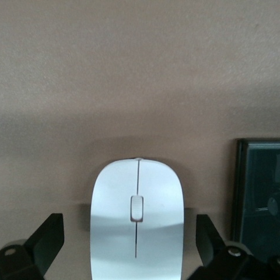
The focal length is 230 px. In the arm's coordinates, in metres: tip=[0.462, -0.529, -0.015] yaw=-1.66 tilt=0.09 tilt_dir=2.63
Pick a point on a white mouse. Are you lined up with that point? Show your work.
White mouse: at (136, 204)
Where the gripper would land: (130, 227)
Gap right in the image ≈ 0.008 m
Gap up in the image ≈ 0.032 m
Image right, in the arm's axes = (cos(yaw), sin(yaw)) = (cos(-1.66), sin(-1.66)) = (-0.089, -0.996)
Image up, in the arm's axes = (-sin(yaw), cos(yaw)) = (0.996, -0.089)
Move = gap right × image right + gap up × image up = 0.008 × (-0.089, -0.996) + 0.032 × (0.996, -0.089) = (0.031, -0.011) m
Target = tip + move = (0.462, -0.529) + (0.031, -0.011) = (0.493, -0.540) m
Length of the move = √(0.031² + (-0.011)²) = 0.033 m
Lined up (within 0.02 m)? 0.033 ≥ 0.02, so no
